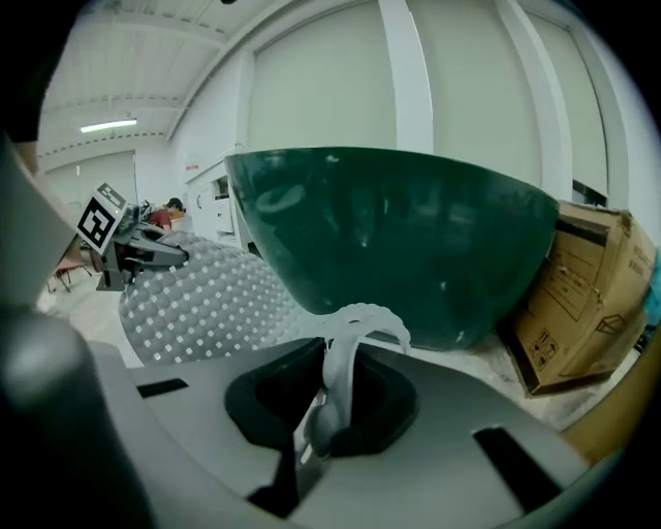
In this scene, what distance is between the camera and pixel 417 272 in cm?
32.9

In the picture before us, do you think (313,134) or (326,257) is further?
(313,134)

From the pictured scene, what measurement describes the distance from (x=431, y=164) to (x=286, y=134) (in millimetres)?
1487

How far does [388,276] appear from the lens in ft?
1.19

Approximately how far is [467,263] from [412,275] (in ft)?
0.41

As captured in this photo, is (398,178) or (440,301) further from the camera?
(440,301)

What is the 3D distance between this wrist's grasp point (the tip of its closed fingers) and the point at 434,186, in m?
0.30

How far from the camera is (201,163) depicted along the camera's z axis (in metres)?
1.66

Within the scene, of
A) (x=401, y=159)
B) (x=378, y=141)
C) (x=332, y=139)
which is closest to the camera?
(x=401, y=159)

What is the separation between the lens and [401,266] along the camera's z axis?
13.35 inches

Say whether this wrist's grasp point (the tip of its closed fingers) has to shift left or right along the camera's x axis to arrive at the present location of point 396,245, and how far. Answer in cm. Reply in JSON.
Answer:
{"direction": "right", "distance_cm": 14.8}

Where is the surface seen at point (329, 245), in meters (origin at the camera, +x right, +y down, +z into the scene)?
(-0.003, -0.044, 0.388)

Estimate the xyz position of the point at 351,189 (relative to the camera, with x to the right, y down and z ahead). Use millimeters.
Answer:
(42, -152, 304)

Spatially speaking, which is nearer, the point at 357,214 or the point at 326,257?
the point at 357,214

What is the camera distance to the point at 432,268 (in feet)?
1.02

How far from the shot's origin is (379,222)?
1.033ft

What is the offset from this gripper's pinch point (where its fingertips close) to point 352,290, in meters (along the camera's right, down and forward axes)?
(0.067, 0.025, 0.323)

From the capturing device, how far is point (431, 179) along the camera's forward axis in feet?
0.77

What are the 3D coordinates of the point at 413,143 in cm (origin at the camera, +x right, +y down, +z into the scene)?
(45.9, -66.8, 68.2)

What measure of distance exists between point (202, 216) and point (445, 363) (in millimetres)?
1813

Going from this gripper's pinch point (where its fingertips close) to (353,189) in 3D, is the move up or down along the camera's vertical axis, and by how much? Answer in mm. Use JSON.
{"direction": "up", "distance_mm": 204}

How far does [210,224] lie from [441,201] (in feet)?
4.83

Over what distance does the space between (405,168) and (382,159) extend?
0.148 ft

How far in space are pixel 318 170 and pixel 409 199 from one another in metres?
0.20

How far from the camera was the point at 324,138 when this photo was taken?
3.389ft

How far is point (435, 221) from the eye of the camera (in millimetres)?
266

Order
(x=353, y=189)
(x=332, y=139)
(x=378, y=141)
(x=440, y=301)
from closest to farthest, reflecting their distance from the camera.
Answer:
(x=353, y=189)
(x=440, y=301)
(x=378, y=141)
(x=332, y=139)
